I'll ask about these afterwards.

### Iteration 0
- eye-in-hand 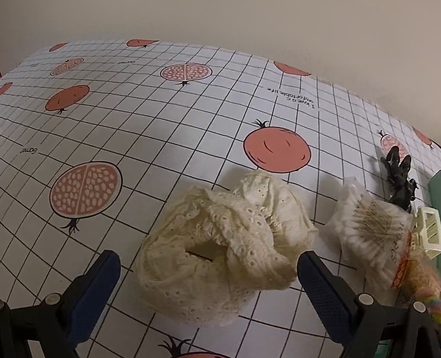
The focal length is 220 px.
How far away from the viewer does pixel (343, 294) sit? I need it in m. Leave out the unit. 0.068
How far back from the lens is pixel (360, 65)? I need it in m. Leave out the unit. 0.311
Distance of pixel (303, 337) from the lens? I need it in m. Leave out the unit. 0.113
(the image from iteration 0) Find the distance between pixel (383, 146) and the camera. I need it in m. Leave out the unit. 0.242

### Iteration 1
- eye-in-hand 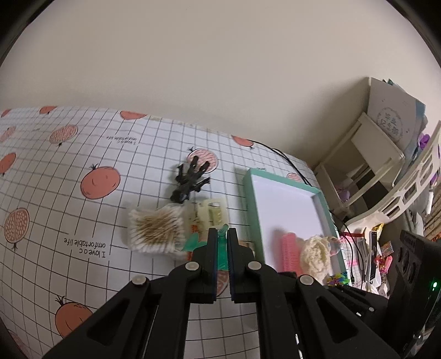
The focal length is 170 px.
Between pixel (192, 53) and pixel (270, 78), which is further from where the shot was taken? pixel (270, 78)

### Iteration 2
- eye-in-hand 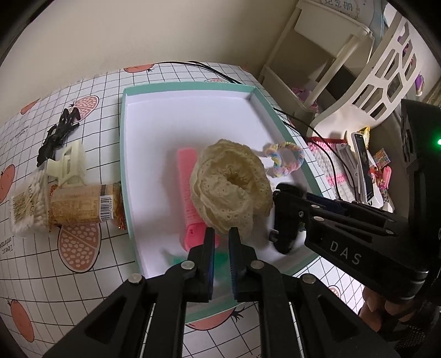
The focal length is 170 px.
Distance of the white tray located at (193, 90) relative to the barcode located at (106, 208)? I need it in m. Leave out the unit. 0.218
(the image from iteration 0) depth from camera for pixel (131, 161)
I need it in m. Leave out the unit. 0.185

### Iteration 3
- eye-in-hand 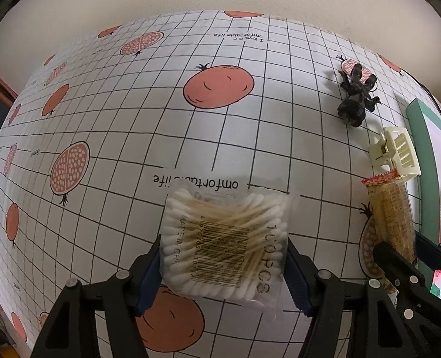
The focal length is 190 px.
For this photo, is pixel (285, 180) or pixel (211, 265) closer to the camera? pixel (211, 265)
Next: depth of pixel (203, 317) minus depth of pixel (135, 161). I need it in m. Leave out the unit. -0.041

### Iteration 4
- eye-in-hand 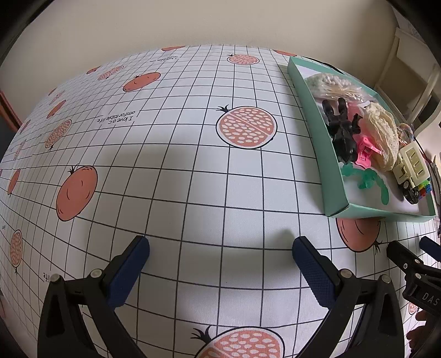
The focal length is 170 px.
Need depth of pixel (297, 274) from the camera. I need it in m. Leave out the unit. 0.101
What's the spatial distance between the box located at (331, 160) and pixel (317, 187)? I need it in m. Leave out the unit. 0.028
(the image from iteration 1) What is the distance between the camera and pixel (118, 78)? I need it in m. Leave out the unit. 0.297
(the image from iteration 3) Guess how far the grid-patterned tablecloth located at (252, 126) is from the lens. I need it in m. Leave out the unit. 0.152
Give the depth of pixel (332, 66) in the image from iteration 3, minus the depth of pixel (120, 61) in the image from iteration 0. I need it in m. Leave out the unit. -0.128
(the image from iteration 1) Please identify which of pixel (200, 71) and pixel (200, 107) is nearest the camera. pixel (200, 71)
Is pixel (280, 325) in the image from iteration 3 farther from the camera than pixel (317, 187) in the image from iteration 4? No
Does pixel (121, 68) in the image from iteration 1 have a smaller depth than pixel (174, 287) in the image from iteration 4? No
